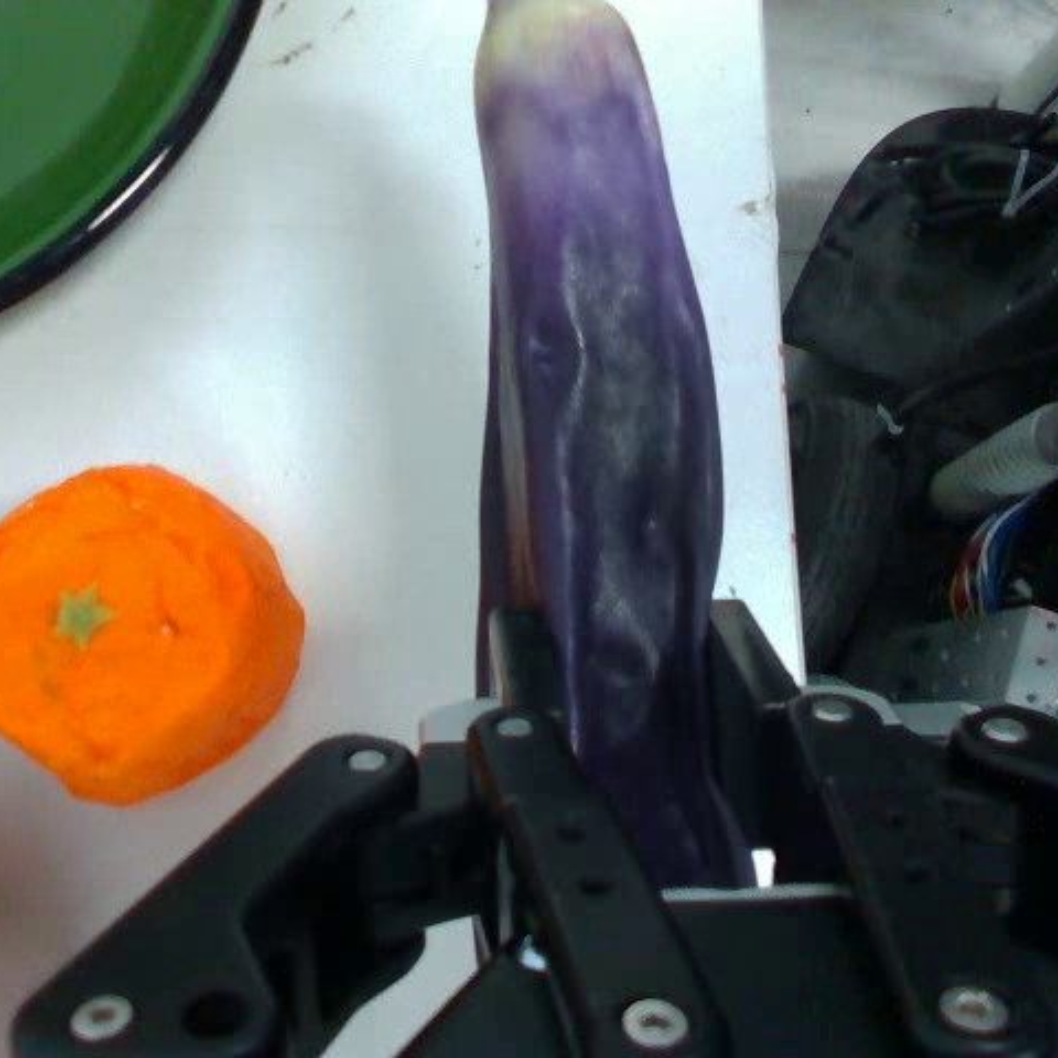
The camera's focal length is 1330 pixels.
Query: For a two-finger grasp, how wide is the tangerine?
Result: It measures about 61 mm.
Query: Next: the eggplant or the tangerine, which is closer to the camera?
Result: The eggplant, it seems.
